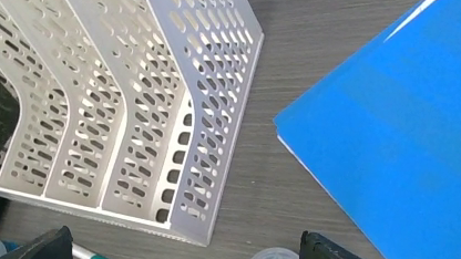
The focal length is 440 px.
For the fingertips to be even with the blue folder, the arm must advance 20.8 cm.
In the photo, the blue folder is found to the right of the gripper.
